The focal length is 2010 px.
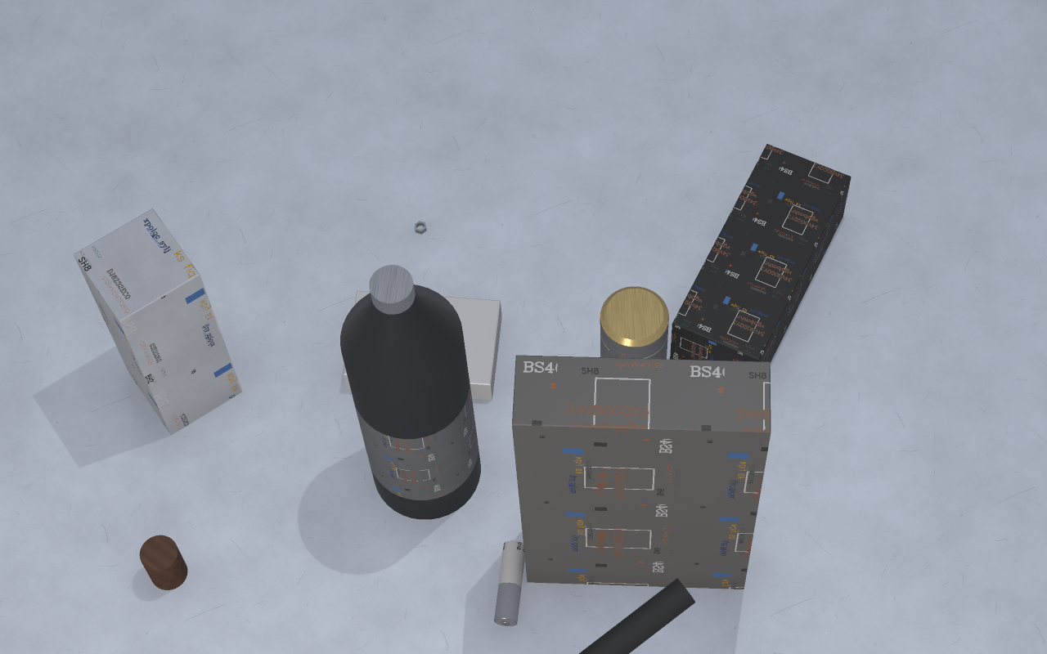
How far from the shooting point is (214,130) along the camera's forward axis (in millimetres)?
1804

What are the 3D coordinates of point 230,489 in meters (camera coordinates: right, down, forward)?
(-0.239, 0.132, 1.638)

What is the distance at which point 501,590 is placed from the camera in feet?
5.155

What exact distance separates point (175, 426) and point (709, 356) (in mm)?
442

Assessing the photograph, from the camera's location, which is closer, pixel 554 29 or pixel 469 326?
pixel 469 326

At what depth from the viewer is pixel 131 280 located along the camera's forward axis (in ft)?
4.927

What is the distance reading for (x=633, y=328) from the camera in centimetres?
154.3

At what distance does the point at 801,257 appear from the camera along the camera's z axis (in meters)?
1.643

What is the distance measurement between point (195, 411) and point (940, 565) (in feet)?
2.015

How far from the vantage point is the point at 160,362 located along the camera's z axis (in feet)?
5.134

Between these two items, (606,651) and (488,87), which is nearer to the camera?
(606,651)

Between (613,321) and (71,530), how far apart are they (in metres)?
0.473

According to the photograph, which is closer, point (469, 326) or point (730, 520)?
point (730, 520)

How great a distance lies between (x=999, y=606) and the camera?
1.568m

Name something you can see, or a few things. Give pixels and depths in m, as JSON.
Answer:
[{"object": "box", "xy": [761, 261], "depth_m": 1.643}]

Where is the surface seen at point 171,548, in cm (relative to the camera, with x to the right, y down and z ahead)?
(-27.5, 17.3, 157.0)

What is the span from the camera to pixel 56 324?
67.56 inches

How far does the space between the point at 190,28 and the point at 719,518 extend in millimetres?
732
